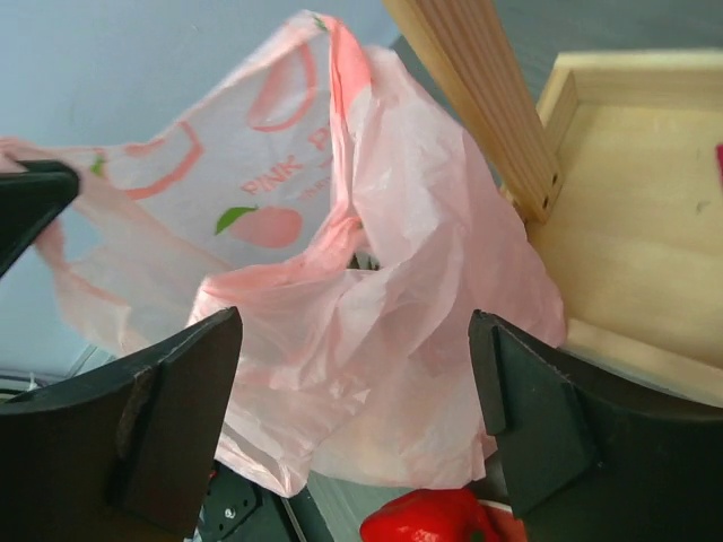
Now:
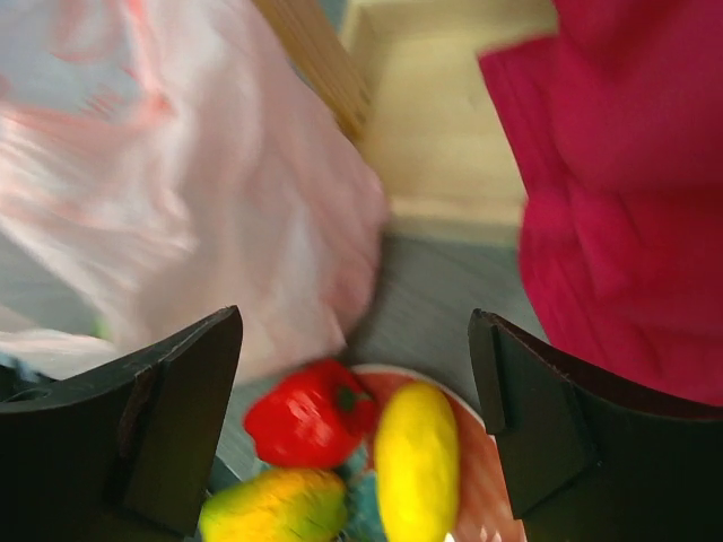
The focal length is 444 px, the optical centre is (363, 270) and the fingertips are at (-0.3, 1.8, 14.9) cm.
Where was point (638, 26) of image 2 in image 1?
out of view
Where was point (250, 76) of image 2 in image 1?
[457, 242]
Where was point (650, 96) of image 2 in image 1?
out of view
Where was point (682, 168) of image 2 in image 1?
out of view
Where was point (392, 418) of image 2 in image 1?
out of view
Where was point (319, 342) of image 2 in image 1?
[459, 481]
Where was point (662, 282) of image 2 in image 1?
out of view
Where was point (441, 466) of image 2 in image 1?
out of view
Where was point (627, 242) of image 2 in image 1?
out of view
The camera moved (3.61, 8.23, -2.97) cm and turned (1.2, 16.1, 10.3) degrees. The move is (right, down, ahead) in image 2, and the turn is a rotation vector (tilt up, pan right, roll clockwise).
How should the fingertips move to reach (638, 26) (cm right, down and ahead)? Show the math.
Match in image 1: out of view, so can't triangulate
Estimated depth ≈ 20.6 cm
Right of the camera ≈ 13.0 cm
Down from the camera ≈ -11.5 cm
From the fingertips = (right, down, depth) − fingertips = (13.0, -11.5, 20.6) − (-0.3, 1.8, 14.9) = (13.3, -13.3, 5.7) cm
Between the fingers? no
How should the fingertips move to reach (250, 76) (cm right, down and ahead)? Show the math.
Match in image 1: (457, 242)
Lens distortion: small
Without the rotation = (457, 242) rotated by (-1.2, -16.1, -10.3) degrees = (326, 247)
Disparity in y = 247 − 76 = 171 px
Pixels from centre = 247 − 270 = -23 px
Depth = (focal length × move down − pixels from centre × move ahead) / disparity = (444 × 8.23 − (-23) × (-2.97)) / 171 = (3654.12 − 68.31) / 171 = 3585.81 / 171 = 21.0 cm
Right of the camera = (x − centre x) × depth / focal length = (250 − 363) × 21.0 / 444 = -5.3 cm
Down from the camera = (y − centre y) × depth / focal length = (76 − 270) × 21.0 / 444 = -9.2 cm
From the fingertips = (right, down, depth) − fingertips = (-5.3, -9.2, 21.0) − (-0.3, 1.8, 14.9) = (-5.0, -11.0, 6.1) cm
Between the fingers? no
